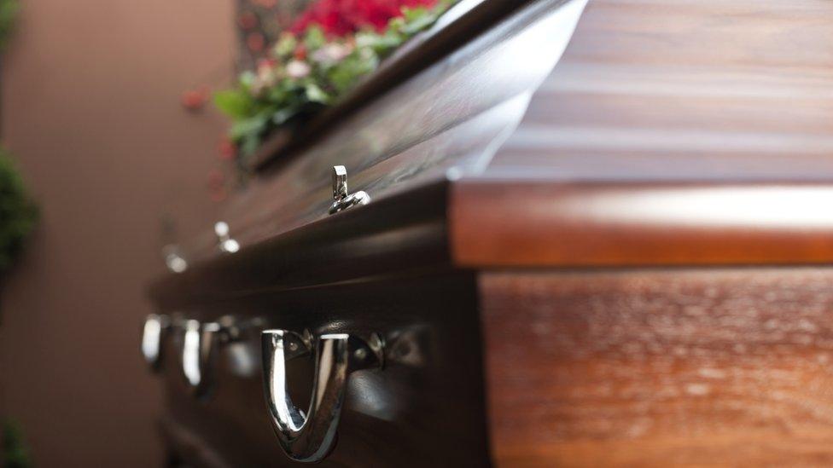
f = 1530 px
The decorative metal loop near (x=325, y=388) has a depth from the camera of 1.3 m.
